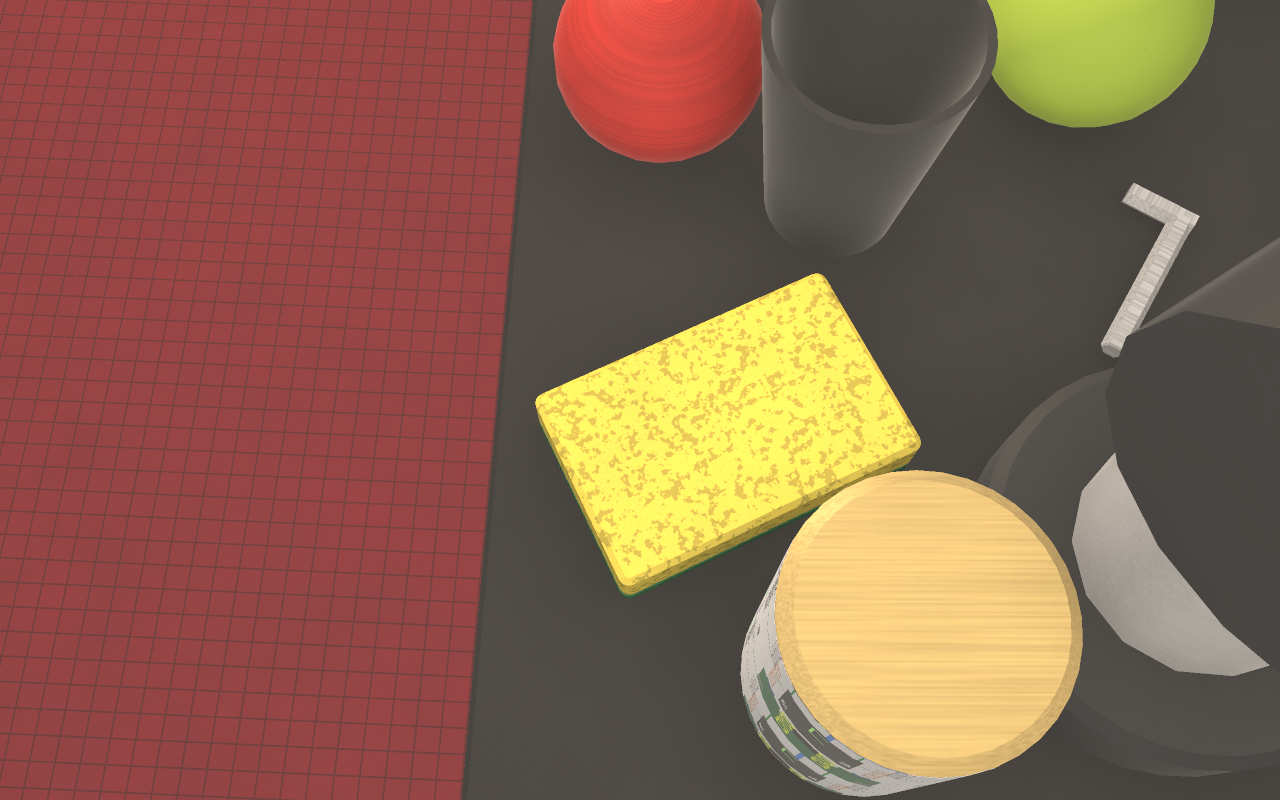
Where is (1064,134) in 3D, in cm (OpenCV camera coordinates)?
(16.2, -10.1, 46.4)

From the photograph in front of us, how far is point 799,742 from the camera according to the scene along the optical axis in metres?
0.33

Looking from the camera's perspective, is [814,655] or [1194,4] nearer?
[814,655]

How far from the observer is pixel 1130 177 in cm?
45.8

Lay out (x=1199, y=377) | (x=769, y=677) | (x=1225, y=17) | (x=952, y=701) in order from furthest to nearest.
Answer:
(x=1225, y=17), (x=769, y=677), (x=952, y=701), (x=1199, y=377)

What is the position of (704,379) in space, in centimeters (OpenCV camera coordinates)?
(2.1, -0.7, 40.2)

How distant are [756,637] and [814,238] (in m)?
0.16

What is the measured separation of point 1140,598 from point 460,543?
774mm

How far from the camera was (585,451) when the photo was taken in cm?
39.4

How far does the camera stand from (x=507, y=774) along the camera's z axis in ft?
1.25

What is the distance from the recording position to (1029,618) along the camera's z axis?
0.29 meters

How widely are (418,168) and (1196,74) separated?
0.83 meters

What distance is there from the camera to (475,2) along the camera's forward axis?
124.8cm

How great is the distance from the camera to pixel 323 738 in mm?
994

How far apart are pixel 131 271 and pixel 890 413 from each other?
0.94 meters

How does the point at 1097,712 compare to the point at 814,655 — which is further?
the point at 1097,712

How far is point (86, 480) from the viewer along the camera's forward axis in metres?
1.07
